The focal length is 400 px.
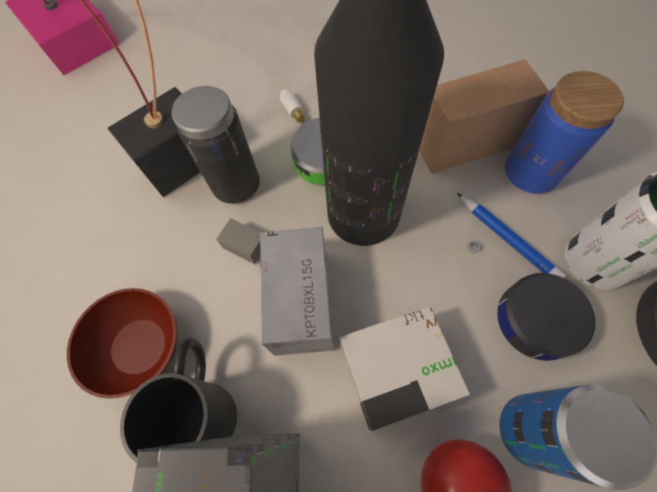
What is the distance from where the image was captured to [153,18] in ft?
2.094

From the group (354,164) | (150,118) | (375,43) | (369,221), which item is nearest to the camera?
(375,43)

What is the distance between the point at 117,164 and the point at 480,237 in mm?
468

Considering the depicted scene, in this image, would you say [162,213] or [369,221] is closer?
[369,221]

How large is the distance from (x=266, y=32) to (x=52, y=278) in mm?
456

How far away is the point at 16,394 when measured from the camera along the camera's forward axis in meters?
0.416

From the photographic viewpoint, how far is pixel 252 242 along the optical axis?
0.446 m

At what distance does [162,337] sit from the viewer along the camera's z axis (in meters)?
0.430

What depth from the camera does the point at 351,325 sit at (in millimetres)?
431

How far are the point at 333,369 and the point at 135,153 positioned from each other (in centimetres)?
31.4

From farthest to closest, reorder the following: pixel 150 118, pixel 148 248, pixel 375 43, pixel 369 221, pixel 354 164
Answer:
pixel 148 248 → pixel 150 118 → pixel 369 221 → pixel 354 164 → pixel 375 43

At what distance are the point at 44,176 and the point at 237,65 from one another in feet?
0.994

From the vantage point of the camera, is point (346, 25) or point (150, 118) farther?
point (150, 118)

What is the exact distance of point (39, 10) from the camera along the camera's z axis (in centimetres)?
57.2

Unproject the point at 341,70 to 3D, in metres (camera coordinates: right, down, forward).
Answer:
(0.008, -0.111, 0.252)

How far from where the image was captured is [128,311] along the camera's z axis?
43.4 centimetres

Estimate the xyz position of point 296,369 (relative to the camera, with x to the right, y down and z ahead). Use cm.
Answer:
(-3.3, 12.8, 41.5)

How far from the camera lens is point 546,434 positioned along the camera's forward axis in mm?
293

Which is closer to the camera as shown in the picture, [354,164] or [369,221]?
[354,164]

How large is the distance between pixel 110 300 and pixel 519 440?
413mm

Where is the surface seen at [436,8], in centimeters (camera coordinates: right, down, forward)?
(16.8, -37.0, 62.4)

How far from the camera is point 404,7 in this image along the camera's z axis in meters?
0.225

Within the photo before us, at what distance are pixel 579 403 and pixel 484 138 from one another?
0.989ft
